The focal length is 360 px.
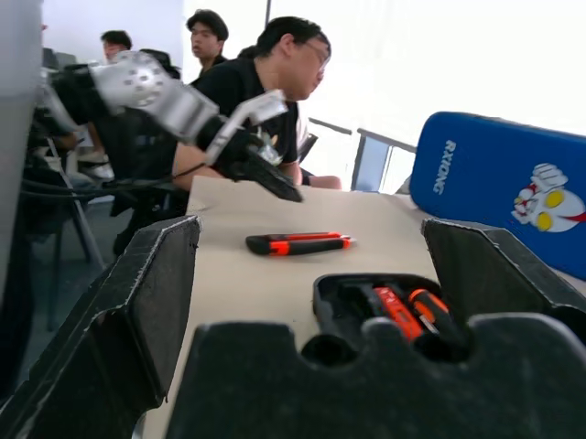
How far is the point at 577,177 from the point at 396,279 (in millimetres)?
337

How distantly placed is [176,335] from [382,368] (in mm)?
50

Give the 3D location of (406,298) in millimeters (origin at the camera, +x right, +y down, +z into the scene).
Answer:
(116, 80, 352)

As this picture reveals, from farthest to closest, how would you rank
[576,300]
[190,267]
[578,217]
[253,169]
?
1. [578,217]
2. [253,169]
3. [190,267]
4. [576,300]

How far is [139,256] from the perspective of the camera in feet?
0.221

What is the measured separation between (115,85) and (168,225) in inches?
14.46

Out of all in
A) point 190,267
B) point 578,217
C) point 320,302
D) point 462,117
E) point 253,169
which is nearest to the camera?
point 190,267

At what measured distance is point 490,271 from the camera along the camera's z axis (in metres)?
0.072

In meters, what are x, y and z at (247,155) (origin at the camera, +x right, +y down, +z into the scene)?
(-0.046, -0.069, 0.403)

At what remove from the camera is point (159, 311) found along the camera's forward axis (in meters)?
0.068

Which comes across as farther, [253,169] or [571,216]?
[571,216]

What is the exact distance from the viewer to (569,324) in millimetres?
58

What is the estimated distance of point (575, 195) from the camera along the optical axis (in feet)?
1.628

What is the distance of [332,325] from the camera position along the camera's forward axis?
0.968 ft

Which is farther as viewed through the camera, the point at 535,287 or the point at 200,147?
the point at 200,147

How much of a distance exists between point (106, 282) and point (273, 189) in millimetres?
367

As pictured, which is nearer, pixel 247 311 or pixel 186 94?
pixel 247 311

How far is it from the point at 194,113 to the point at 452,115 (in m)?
0.454

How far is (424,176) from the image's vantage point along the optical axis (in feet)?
2.229

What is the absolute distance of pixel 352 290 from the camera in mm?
352

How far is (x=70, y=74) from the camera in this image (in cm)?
37.2

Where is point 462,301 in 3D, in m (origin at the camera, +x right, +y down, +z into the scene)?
(0.040, 0.020, 0.083)

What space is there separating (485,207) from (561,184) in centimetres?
10.9
